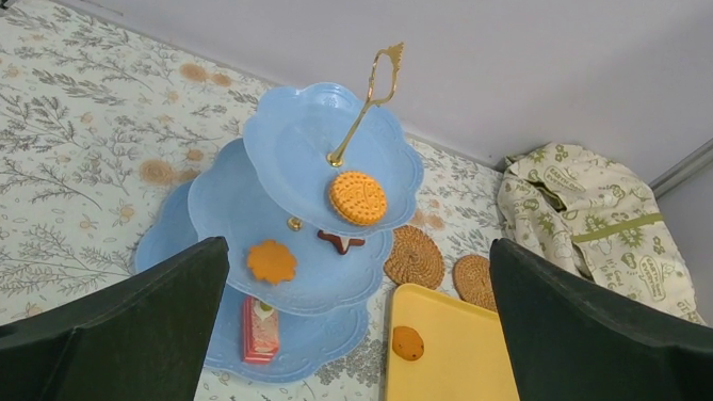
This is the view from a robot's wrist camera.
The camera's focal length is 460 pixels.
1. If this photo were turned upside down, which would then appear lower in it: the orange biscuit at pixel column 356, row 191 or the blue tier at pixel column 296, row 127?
the blue tier
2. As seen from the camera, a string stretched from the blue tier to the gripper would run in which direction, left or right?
right
